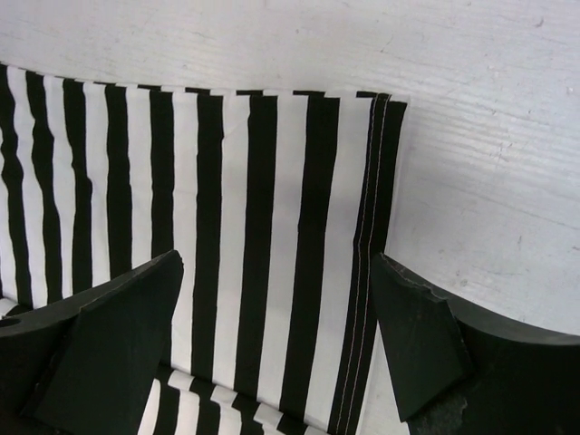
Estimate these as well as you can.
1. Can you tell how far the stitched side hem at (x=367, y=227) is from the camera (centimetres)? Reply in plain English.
Roughly 21.7 centimeters.
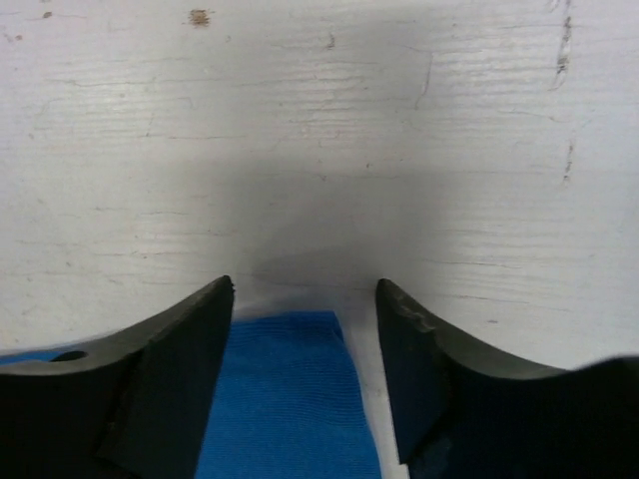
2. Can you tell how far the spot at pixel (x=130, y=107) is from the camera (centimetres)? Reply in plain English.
Roughly 14.1 centimeters.
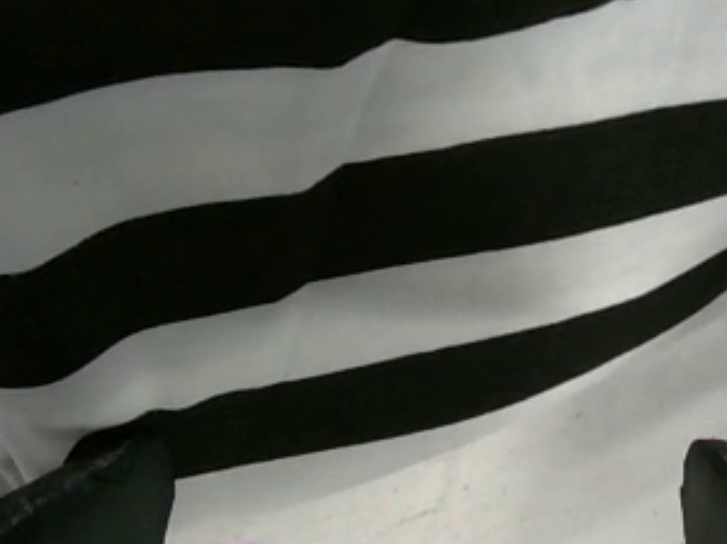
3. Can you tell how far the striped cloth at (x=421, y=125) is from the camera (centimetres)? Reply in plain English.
Roughly 13.4 centimeters.
